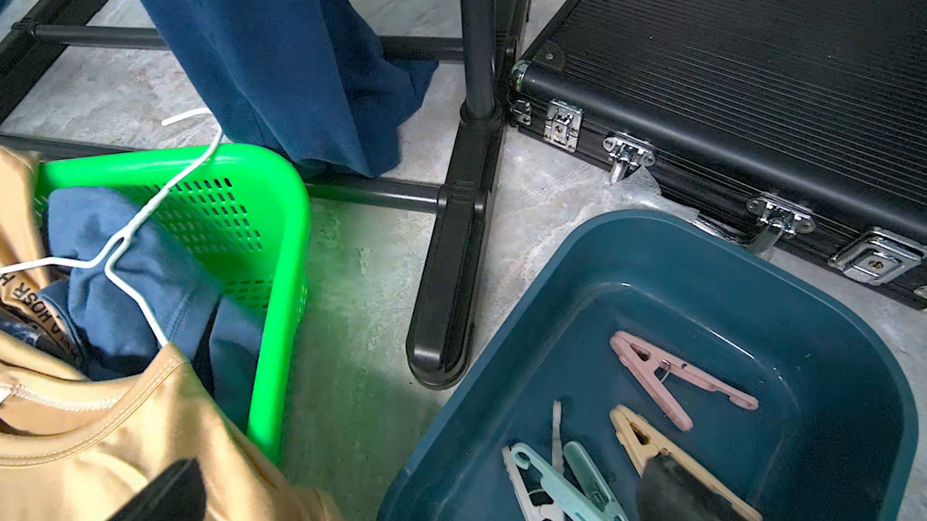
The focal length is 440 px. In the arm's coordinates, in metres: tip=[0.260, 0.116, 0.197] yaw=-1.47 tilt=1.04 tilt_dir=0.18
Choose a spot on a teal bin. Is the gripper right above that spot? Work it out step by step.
Teal bin: pixel (452, 455)
Going straight down, the gripper lands at: (457, 515)
Error right in the image ≈ 0.000 m
Error up in the image ≈ 0.027 m
Image right, in the arm's axes = (cos(yaw), sin(yaw)) = (cos(-1.47), sin(-1.47)) = (0.101, -0.995)
Image up, in the arm's axes = (-sin(yaw), cos(yaw)) = (0.995, 0.101)
Move = error right × image right + error up × image up = 0.000 × (0.101, -0.995) + 0.027 × (0.995, 0.101) = (0.027, 0.003) m
New position = tip + move = (0.260, 0.116) + (0.027, 0.003) = (0.287, 0.119) m
Length of the move = √(0.027² + 0.003²) = 0.027 m
Lined up (within 0.02 m)? 0.027 ≥ 0.02, so no
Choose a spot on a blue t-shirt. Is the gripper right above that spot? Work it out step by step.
Blue t-shirt: pixel (138, 277)
Going straight down, the gripper lands at: (457, 515)
Error right in the image ≈ -0.181 m
Error up in the image ≈ 0.110 m
Image right, in the arm's axes = (cos(yaw), sin(yaw)) = (cos(-1.47), sin(-1.47)) = (0.101, -0.995)
Image up, in the arm's axes = (-sin(yaw), cos(yaw)) = (0.995, 0.101)
Move = error right × image right + error up × image up = -0.181 × (0.101, -0.995) + 0.110 × (0.995, 0.101) = (0.091, 0.191) m
New position = tip + move = (0.260, 0.116) + (0.091, 0.191) = (0.351, 0.307) m
Length of the move = √(0.091² + 0.191²) = 0.212 m
Lined up (within 0.02 m)? 0.212 ≥ 0.02, so no
